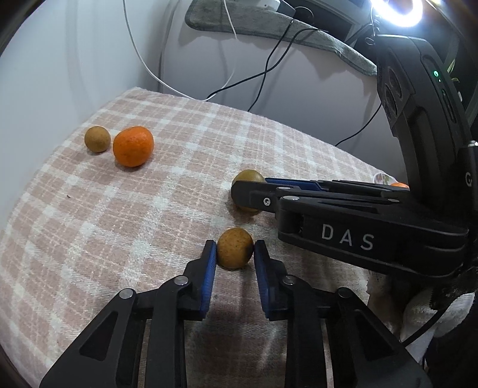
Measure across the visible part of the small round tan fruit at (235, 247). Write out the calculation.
Real size ≈ 2.7 cm
Opposite edges: (235, 227), (235, 268)
Size in pixels = 268 − 227 = 41 px
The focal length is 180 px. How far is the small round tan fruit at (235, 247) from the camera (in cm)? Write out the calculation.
Depth = focal length × real size ÷ size in pixels = 180 × 2.7 ÷ 41 = 11.9 cm
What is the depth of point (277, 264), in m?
0.09
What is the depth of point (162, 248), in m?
0.11
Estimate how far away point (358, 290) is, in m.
0.13
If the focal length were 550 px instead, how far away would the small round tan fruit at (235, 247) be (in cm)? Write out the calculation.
Depth = focal length × real size ÷ size in pixels = 550 × 2.7 ÷ 41 = 36.2 cm
